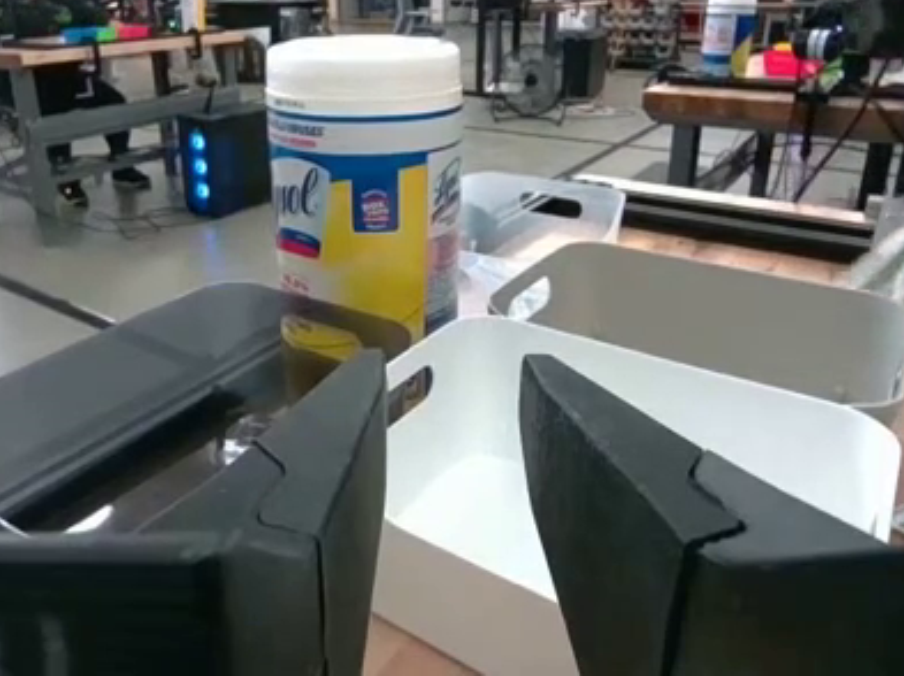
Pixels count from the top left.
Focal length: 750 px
In the wrist view, how should the gripper be shifted to sit in line with the white tray seen at x=465, y=592? No need to be exact. Answer: Correction is 0.01 m to the right and 0.14 m down.
Is the white tray seen at x=465, y=592 beyond where the jaws end up after a 0.06 m advance along their pointing direction? (Y/N) Answer: Y
